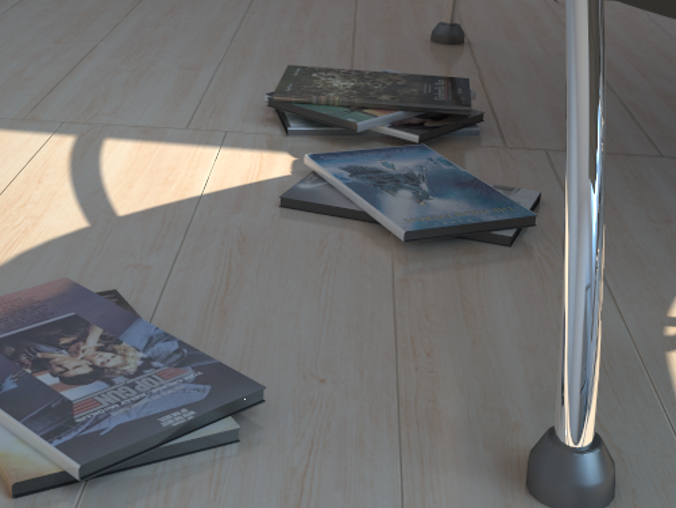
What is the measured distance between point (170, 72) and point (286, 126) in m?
0.41

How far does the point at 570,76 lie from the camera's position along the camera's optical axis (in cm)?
99

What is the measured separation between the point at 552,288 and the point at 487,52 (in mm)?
1235

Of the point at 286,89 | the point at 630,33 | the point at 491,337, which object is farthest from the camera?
the point at 630,33

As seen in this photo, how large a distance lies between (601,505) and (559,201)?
2.44 feet

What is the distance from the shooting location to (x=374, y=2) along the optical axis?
2.96m

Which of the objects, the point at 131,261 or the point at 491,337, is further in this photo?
the point at 131,261

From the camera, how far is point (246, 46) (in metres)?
2.42

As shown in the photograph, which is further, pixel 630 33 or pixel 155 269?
pixel 630 33

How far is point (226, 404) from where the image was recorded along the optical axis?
103 centimetres

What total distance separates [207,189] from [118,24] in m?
1.05

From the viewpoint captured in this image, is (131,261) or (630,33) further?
(630,33)

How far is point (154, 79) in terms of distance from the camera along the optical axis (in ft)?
7.04

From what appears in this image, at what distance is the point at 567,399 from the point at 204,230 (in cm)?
64

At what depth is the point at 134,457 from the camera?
3.20ft

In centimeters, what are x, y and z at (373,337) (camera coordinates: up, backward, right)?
(-8, -123, 4)

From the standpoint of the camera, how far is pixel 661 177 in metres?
1.76

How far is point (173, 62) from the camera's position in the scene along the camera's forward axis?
7.42 feet

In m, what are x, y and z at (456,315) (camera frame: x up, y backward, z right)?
(-0.07, -1.28, 0.13)

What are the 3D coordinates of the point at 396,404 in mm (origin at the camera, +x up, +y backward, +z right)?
(-137, -1099, 54)

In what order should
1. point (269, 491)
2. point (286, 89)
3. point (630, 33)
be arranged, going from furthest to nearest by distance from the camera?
point (630, 33), point (286, 89), point (269, 491)

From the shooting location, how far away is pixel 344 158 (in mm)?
1675

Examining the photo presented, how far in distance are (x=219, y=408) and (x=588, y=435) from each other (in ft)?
1.02
